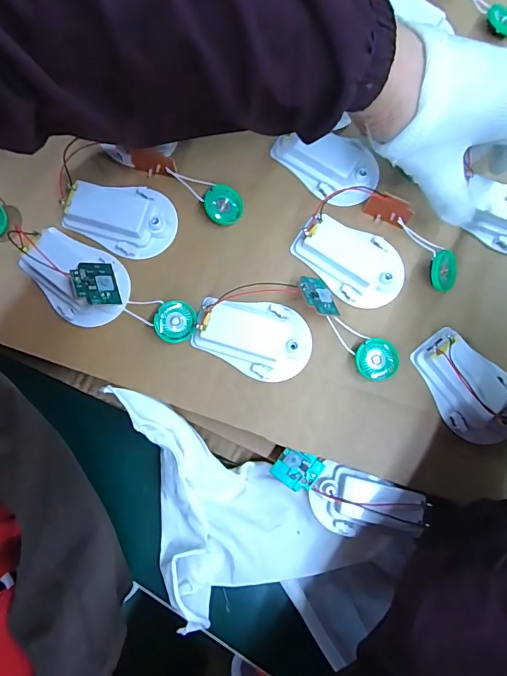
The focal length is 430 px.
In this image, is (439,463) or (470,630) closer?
(470,630)

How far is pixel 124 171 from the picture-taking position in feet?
1.061

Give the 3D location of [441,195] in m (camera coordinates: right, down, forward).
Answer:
(0.118, -0.090, 0.272)

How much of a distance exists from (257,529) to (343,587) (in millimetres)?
78

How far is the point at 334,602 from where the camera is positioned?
0.313 m

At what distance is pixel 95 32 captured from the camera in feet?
0.593

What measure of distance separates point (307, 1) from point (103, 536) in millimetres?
303

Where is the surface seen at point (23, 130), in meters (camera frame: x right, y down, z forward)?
(-0.109, -0.098, 0.205)

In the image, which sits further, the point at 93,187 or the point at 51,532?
the point at 93,187

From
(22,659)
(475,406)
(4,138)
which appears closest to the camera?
(22,659)

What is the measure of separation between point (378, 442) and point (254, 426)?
84 mm

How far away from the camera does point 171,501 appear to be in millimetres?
320

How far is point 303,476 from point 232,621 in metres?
0.130

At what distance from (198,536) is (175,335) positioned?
14.5cm

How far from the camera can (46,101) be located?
201 millimetres

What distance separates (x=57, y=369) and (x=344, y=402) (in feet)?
0.736

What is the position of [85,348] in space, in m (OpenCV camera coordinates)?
(-0.116, 0.007, 0.300)

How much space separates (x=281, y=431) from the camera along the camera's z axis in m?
0.292

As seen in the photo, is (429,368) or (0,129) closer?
(0,129)

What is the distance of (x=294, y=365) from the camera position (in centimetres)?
29.6

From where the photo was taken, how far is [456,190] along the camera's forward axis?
267 millimetres

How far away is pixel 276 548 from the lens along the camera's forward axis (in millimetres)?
308

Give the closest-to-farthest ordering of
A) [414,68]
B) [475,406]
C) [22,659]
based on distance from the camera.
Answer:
1. [22,659]
2. [414,68]
3. [475,406]
